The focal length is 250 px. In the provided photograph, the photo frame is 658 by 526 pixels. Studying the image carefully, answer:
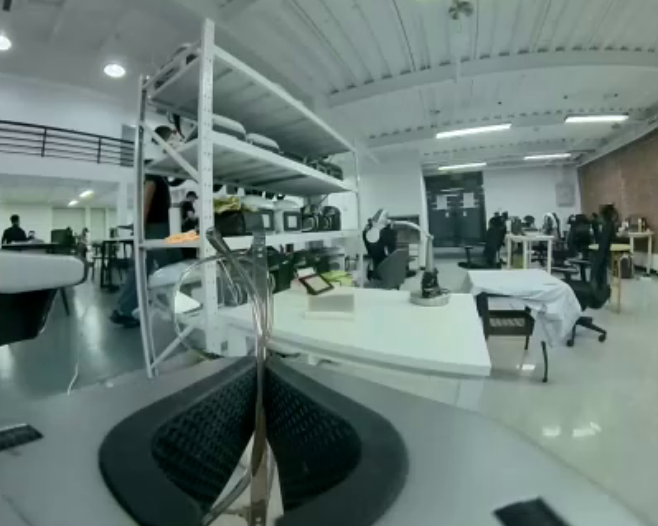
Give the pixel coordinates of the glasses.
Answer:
(258,470)

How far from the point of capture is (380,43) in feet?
6.577

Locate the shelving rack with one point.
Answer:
[218, 190]

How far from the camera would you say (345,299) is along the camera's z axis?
0.867 m

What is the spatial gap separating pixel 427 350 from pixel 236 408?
0.582m

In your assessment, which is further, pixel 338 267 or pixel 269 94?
pixel 338 267

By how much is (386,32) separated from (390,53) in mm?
364

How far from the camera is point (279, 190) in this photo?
2037mm

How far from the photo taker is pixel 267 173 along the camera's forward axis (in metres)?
1.535

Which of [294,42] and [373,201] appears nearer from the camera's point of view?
[294,42]

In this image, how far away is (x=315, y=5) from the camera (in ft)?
4.687

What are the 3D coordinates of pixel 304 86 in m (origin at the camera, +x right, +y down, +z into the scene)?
(-0.203, -2.072, 2.509)

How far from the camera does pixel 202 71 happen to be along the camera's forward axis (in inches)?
27.77

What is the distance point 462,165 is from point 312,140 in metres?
4.138

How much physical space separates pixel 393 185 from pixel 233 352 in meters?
5.188

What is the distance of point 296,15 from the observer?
4.948 feet

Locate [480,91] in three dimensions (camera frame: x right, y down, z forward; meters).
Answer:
(2.290, -2.289, 2.935)

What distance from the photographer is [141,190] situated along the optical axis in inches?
38.69

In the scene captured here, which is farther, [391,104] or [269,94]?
[391,104]
